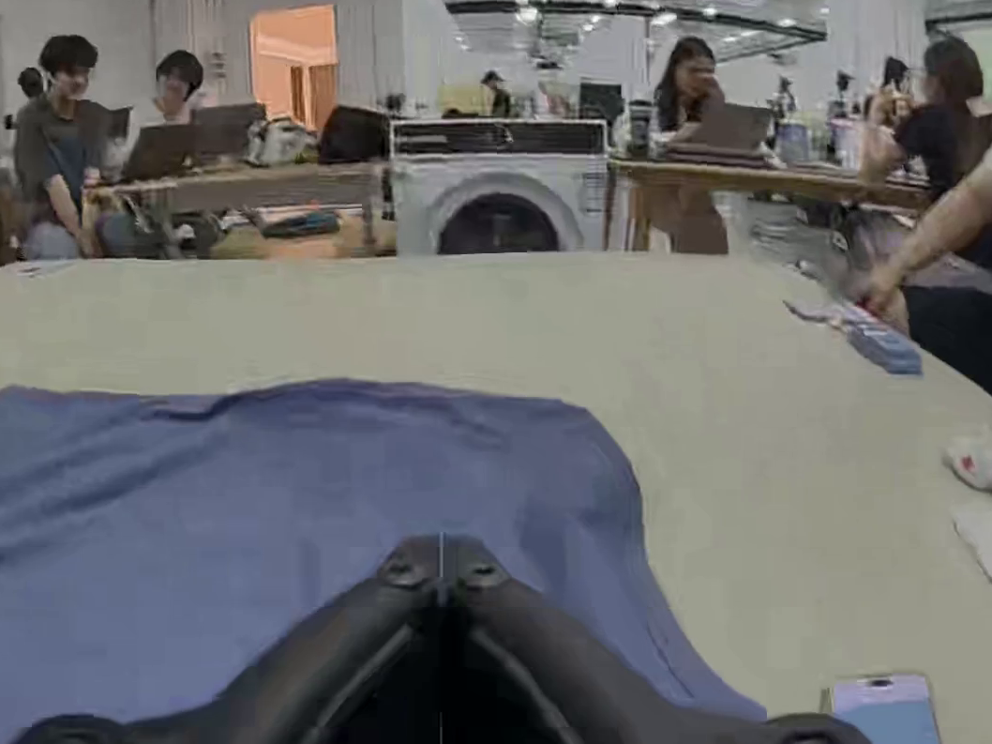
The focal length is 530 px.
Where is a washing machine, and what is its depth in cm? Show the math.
Location: (477, 184)
Edge pixels: (392, 187), (606, 182)
Size in the image = sqrt((606 - 392)^2 + (187 - 182)^2) = 214 px
Actual size ≈ 58.8 cm
Depth = focal length * actual size / size in the image = 530 * 58.8 / 214 = 145.6 cm
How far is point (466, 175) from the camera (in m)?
1.413
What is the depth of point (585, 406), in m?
0.510
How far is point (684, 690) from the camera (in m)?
0.214
